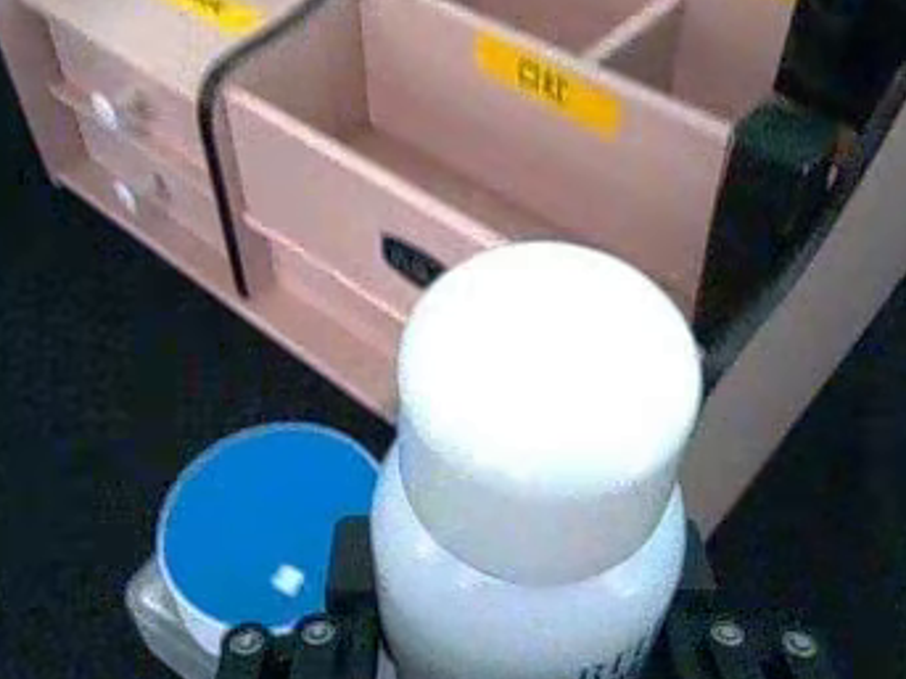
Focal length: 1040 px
Tell me how far into the scene the white bottle at (529,505) sits, measured from the camera.
(A) 1 inch
(B) 2 inches
(C) 4 inches
(D) 8 inches
(C)
Width of the rounded cap at (545,360) greater than 2.8 inches?
(A) Yes
(B) No
(B)
